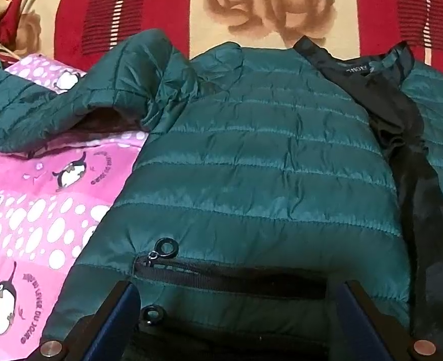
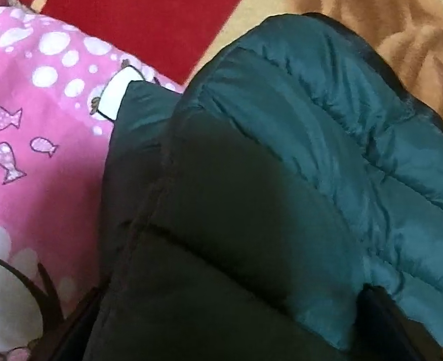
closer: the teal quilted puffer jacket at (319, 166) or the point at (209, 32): The teal quilted puffer jacket at (319, 166).
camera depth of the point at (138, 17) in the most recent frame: 7.4 inches.
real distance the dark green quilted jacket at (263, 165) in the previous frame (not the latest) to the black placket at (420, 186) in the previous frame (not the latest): 5.1 inches.
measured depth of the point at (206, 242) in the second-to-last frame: 7.4 inches.
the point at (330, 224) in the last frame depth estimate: 3.5 inches.
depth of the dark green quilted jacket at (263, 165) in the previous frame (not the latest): 9.3 inches.
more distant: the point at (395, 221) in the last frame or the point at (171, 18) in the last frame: The point at (171, 18) in the last frame.
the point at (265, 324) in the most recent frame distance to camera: 2.5 inches.
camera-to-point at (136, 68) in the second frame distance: 7.0 inches.
